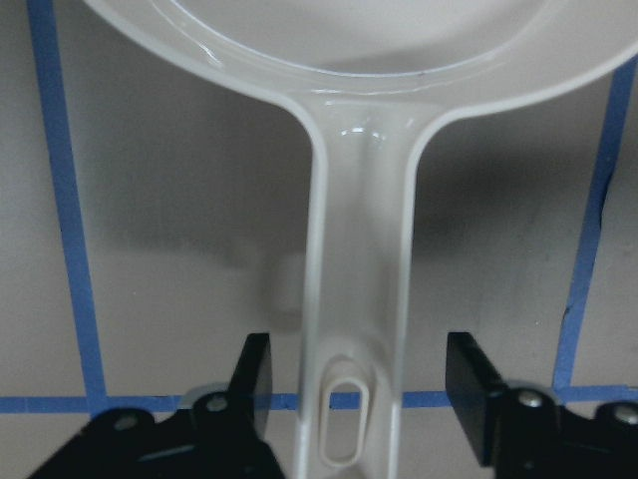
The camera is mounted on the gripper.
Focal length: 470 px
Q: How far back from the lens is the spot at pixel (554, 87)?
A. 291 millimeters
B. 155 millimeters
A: B. 155 millimeters
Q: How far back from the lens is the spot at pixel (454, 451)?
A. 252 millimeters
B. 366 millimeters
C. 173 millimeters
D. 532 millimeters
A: A. 252 millimeters
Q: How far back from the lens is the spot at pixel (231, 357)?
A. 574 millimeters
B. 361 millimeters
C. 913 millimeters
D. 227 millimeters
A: D. 227 millimeters
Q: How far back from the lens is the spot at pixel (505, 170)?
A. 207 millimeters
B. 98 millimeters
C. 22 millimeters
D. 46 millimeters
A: A. 207 millimeters
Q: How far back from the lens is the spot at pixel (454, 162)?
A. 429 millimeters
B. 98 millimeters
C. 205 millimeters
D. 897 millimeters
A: C. 205 millimeters
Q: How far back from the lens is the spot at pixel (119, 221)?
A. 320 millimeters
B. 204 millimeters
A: B. 204 millimeters
